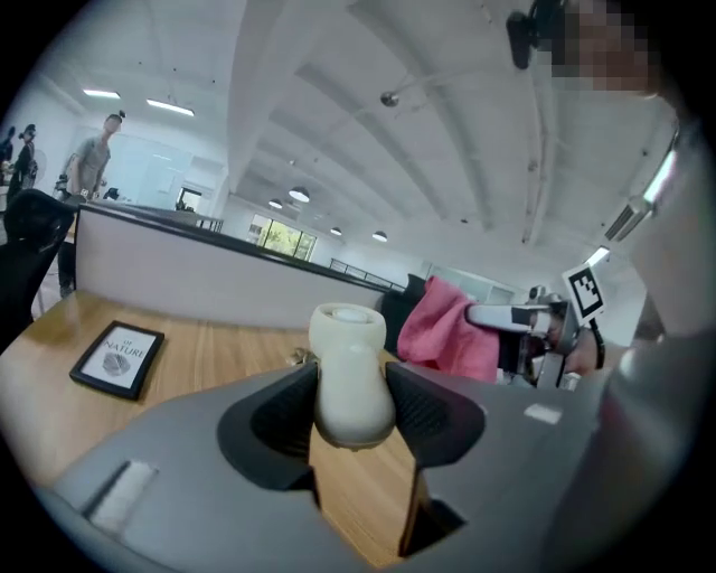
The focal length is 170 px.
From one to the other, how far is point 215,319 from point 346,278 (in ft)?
1.82

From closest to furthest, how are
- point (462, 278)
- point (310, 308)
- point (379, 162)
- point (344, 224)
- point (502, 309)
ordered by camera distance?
point (502, 309) → point (310, 308) → point (379, 162) → point (462, 278) → point (344, 224)

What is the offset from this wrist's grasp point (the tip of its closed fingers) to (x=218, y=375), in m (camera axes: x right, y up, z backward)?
(-0.306, -0.152, -0.179)

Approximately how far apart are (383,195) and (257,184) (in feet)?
15.79

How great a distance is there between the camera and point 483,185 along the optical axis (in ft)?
9.05

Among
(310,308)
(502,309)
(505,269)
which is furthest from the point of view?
(505,269)

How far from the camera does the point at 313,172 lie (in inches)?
186.76

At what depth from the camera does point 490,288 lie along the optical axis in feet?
15.37

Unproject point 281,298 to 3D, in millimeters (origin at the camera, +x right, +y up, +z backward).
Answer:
(-264, -55, -595)

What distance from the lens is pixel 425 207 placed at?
4883 millimetres

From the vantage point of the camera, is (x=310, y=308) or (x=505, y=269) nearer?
(x=310, y=308)

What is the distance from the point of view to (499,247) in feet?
13.38

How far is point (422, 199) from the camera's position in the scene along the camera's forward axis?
14.840 ft

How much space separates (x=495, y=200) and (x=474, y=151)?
59.91 inches

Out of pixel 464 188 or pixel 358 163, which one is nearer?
pixel 464 188

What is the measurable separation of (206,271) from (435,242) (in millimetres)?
6160

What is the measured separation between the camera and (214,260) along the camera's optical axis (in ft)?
1.39

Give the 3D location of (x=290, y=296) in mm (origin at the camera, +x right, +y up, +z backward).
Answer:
(-237, -48, -616)

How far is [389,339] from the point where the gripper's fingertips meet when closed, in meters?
0.91

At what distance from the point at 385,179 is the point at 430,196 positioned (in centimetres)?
133.2

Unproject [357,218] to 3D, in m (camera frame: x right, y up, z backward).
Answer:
(0.192, 2.777, -6.974)

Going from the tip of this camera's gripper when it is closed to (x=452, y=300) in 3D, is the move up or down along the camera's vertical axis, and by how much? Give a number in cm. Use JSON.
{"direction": "up", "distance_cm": 3.2}

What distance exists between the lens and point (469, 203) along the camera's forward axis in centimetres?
369.0

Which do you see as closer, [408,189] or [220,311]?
[220,311]

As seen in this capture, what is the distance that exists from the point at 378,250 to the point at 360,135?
4271 mm

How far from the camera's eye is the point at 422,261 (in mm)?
5737

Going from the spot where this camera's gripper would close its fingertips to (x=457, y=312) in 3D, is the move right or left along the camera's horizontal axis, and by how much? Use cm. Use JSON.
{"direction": "right", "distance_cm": 11.8}
